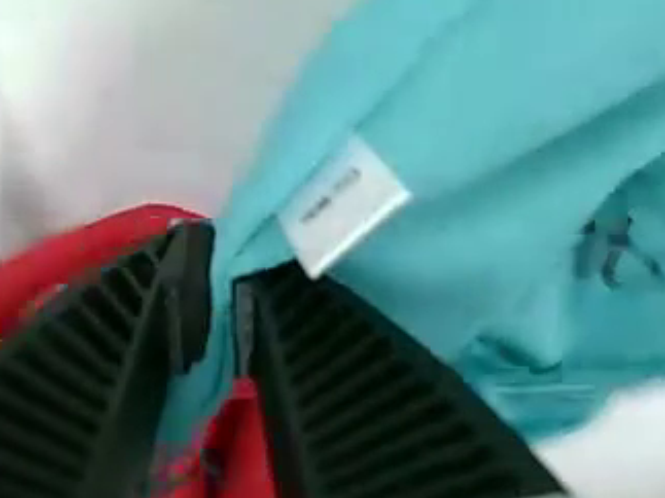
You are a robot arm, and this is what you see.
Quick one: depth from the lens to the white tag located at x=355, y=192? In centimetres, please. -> 11.6 cm
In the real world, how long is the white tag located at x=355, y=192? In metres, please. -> 0.015 m
